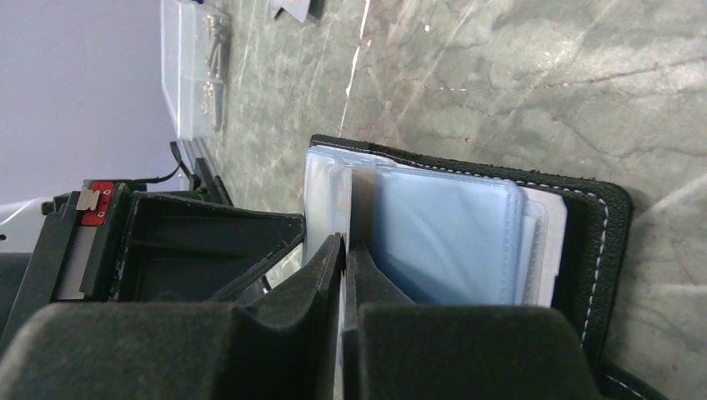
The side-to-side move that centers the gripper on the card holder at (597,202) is 59 mm right.
